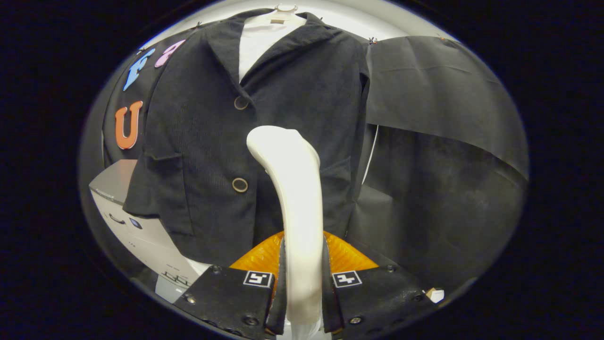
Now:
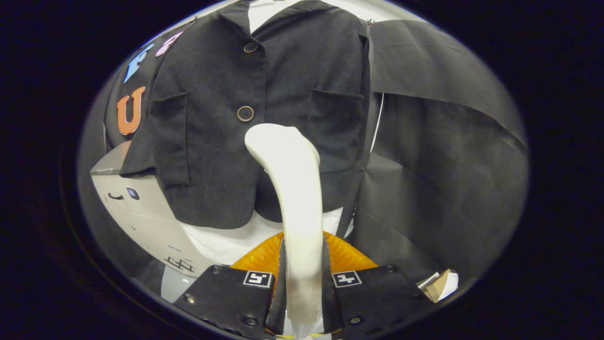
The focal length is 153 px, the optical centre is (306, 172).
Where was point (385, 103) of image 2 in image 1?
[379, 136]
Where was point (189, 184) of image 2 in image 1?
[193, 235]
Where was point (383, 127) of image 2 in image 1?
[376, 160]
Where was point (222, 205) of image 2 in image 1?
[223, 251]
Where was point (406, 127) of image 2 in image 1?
[399, 160]
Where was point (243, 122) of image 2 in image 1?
[239, 192]
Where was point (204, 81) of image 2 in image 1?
[196, 143]
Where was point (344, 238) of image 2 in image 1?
hidden
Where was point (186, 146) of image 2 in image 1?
[187, 206]
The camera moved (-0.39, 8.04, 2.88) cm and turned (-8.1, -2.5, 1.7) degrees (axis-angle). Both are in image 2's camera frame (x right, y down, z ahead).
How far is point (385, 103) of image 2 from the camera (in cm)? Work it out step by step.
Match in image 1: (379, 136)
Lens distortion: too large to triangulate
Depth ~ 66.3 cm
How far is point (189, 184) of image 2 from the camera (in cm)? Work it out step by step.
Match in image 1: (193, 235)
Lens distortion: too large to triangulate
Depth ~ 18.6 cm
